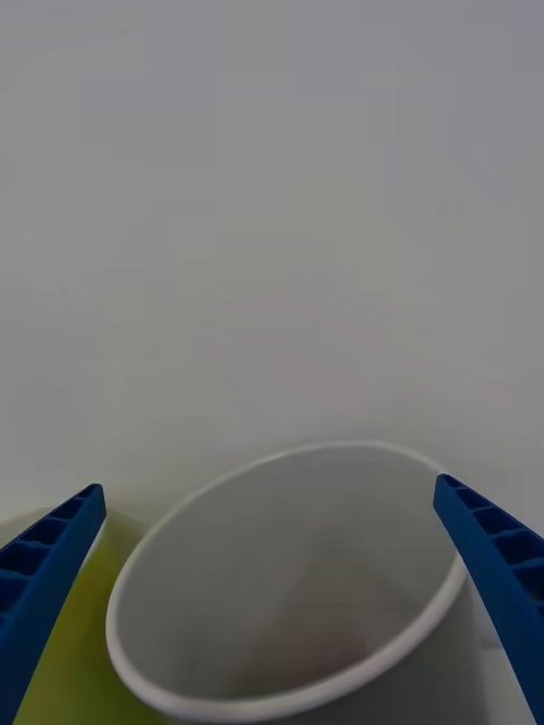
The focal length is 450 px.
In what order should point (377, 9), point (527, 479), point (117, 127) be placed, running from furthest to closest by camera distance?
point (527, 479) > point (117, 127) > point (377, 9)

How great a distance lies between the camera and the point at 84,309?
33.5 cm

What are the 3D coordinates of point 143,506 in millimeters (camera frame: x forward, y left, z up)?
(384, 110, -124)

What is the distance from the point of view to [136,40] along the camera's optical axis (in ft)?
0.94

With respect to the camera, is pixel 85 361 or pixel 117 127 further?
pixel 85 361

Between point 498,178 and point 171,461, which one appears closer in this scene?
point 498,178

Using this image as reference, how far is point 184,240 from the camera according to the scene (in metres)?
0.31

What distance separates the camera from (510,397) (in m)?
0.32

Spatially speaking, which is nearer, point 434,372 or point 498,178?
point 498,178

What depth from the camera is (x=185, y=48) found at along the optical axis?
11.18 inches

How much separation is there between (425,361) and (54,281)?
0.917 feet

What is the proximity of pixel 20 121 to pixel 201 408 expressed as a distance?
9.46 inches

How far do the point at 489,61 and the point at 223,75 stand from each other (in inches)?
6.42

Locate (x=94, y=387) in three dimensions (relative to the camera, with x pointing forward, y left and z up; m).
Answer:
(0.354, 0.140, -0.020)

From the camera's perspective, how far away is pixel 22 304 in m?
0.34

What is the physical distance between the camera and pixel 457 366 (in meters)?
0.32

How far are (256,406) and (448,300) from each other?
157mm

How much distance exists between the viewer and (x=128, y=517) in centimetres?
38.9

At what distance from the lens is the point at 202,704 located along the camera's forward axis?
175mm

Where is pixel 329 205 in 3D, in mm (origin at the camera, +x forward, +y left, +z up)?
(296, -39, 105)

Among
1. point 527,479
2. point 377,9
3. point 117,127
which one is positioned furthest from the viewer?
point 527,479

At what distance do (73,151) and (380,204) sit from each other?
0.705 ft

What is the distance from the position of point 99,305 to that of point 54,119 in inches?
5.12
